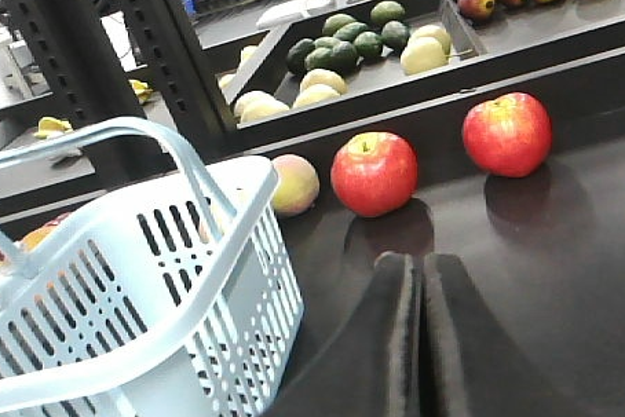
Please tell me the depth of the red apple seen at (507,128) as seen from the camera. About 720 millimeters from the camera.
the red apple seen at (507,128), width Looks like 96 millimeters.
